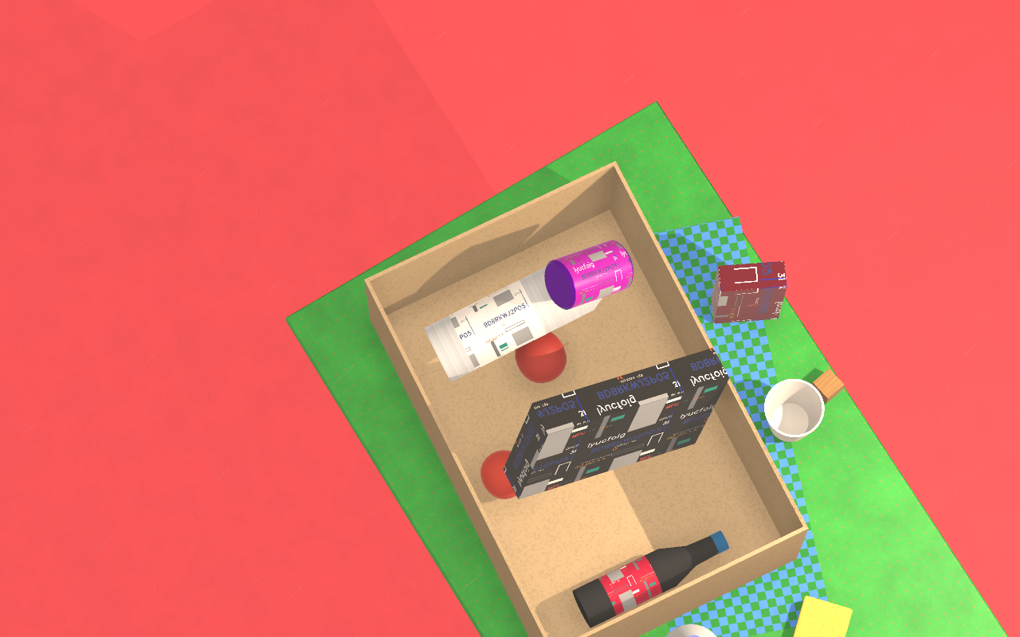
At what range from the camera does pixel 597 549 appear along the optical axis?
520.6cm

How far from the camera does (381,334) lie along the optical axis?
17.152ft

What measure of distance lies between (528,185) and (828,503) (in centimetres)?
65.5

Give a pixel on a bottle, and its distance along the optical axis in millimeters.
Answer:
[643, 579], 5134 millimeters

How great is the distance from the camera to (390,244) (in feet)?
19.705

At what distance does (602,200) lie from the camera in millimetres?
5274

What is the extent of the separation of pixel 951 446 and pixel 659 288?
0.886 m

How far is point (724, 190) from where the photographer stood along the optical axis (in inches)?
237.40

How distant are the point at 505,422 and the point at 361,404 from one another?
0.214 metres

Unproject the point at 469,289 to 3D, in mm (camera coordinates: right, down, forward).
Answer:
(-60, -43, 5309)

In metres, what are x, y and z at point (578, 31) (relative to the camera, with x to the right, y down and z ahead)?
(0.118, -0.490, 6.104)

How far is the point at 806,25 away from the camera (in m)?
6.107

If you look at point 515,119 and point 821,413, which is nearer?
point 821,413

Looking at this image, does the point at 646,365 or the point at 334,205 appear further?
the point at 334,205

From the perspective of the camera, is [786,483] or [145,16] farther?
[145,16]

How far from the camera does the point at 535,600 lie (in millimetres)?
5187

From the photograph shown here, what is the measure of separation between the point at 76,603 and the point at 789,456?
4.257ft

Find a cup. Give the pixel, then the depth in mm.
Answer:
(794,409), 5260 mm

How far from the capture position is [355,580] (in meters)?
5.857
